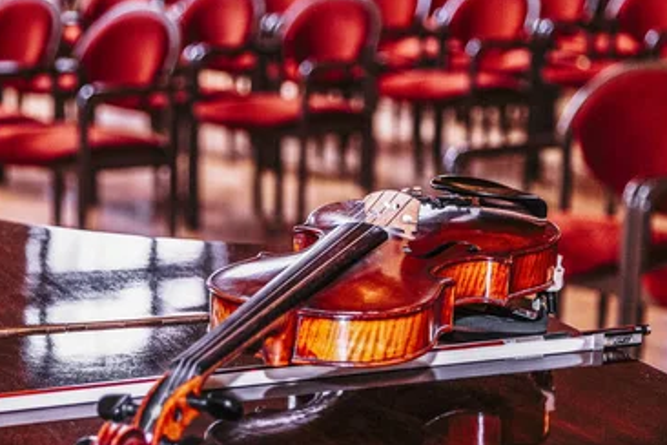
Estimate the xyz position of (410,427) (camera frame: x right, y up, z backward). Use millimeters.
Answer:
(56, -148, -1061)

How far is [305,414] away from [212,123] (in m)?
4.22

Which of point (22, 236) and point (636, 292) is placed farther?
point (636, 292)

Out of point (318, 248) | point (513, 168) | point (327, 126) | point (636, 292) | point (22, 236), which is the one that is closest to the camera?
point (318, 248)

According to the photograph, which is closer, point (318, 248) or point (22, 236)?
point (318, 248)

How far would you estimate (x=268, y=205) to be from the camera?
5.98 metres

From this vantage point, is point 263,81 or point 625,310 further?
point 263,81

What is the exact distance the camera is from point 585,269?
3.30 meters

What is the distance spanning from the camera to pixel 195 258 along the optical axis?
1.65 m

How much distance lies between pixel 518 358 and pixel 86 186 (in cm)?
355

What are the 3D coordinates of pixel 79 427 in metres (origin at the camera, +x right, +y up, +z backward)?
(-0.18, -0.15, -1.06)

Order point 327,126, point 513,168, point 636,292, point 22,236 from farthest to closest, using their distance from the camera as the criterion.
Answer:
point 513,168 → point 327,126 → point 636,292 → point 22,236

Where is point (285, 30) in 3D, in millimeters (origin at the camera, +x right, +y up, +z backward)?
(-177, 703, -5419)

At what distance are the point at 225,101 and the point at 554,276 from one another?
13.9 ft

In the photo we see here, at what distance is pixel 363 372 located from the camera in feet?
3.84

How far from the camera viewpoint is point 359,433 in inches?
41.1

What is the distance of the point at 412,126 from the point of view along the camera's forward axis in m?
7.28

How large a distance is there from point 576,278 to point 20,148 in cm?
204

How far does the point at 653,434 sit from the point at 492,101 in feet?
16.0

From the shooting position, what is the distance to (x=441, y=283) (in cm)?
113

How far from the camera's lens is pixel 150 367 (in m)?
1.20

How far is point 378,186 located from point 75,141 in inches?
69.8

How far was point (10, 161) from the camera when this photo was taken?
4609 millimetres
